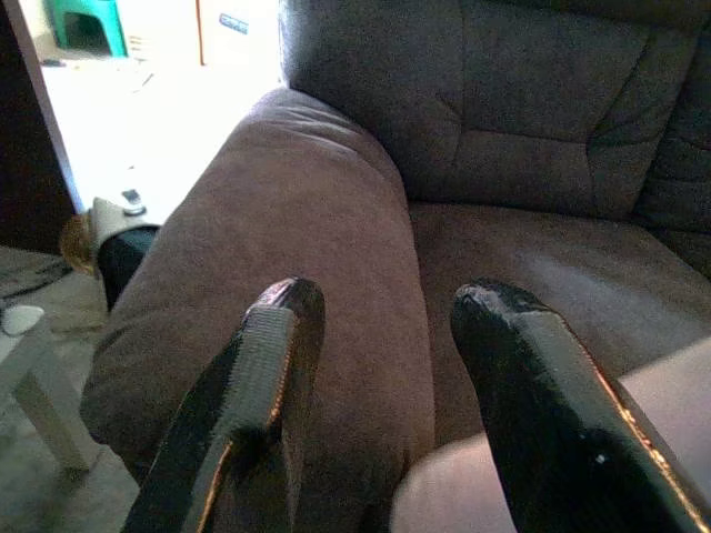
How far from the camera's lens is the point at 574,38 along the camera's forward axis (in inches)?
27.95

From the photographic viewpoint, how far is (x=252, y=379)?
62 mm

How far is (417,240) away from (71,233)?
2.763 ft

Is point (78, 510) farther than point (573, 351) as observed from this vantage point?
Yes

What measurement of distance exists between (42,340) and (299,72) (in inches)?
21.19

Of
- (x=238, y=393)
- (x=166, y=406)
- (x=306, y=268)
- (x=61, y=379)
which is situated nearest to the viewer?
(x=238, y=393)

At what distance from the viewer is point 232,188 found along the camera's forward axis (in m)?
0.443

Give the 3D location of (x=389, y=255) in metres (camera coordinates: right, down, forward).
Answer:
(0.030, -0.010, 0.471)

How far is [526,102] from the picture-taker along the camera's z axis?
0.720 meters

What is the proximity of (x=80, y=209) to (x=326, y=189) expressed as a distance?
0.849 meters

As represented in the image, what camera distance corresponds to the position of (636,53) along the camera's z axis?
736 millimetres

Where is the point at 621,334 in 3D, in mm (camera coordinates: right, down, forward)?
(312, 83, 536)

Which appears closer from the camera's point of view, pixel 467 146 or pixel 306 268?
pixel 306 268

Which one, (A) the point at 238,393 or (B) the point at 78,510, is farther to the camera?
(B) the point at 78,510

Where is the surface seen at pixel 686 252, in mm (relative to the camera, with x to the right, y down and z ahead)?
(578, -22, 795)

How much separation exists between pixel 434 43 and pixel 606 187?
15.72 inches

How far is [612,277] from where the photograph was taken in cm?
63.3

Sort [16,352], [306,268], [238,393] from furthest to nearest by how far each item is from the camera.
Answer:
1. [16,352]
2. [306,268]
3. [238,393]

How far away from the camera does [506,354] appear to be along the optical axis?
0.074 meters

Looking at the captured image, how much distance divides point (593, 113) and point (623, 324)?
39.0cm

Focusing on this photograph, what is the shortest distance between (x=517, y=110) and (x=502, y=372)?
2.414 feet

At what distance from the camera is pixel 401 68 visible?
67.8cm

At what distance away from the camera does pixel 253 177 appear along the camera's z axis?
466 millimetres
